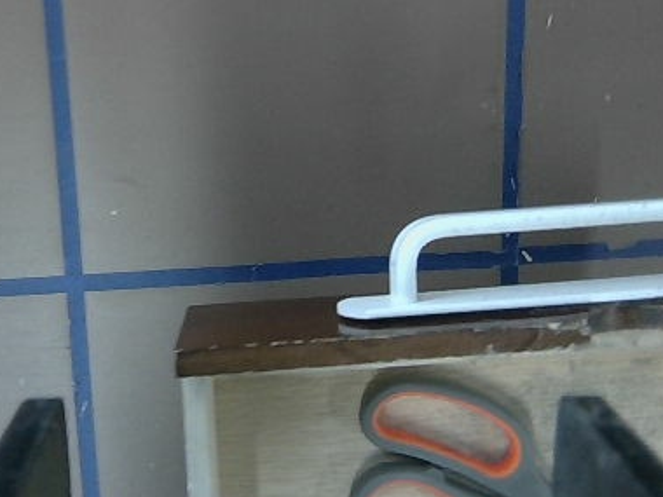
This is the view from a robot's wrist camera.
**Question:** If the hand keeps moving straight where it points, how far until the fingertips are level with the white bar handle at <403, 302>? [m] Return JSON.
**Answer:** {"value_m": 0.132}

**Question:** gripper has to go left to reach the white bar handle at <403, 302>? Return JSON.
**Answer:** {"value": false}

